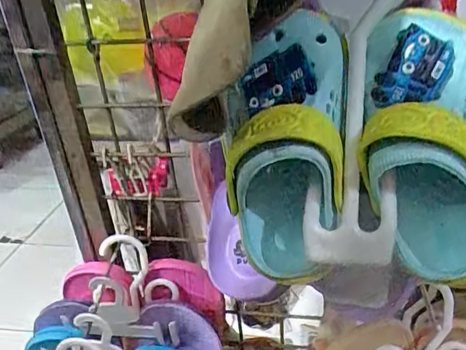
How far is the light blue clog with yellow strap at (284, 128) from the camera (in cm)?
22.0
